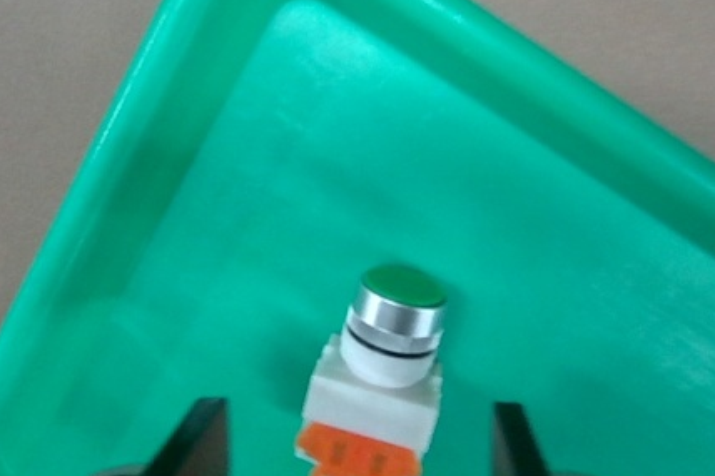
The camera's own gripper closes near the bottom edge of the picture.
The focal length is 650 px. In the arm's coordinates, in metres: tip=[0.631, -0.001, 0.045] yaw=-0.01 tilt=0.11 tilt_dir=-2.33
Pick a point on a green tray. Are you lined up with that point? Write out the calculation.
Green tray: pixel (321, 119)
Spot straight below the gripper: (369, 415)
Gap right in the image ≈ -0.016 m
Gap up in the image ≈ 0.084 m
Image right, in the arm's axes = (cos(yaw), sin(yaw)) = (cos(-0.01), sin(-0.01)) = (1.000, -0.010)
Image up, in the arm's axes = (-sin(yaw), cos(yaw)) = (0.010, 1.000)
Move = gap right × image right + gap up × image up = -0.016 × (1.000, -0.010) + 0.084 × (0.010, 1.000) = (-0.015, 0.084) m
Target = tip + move = (0.631, -0.001) + (-0.015, 0.084) = (0.616, 0.083) m
Length of the move = √((-0.015)² + 0.084²) = 0.085 m
Lined up (within 0.02 m)? 0.085 ≥ 0.02, so no
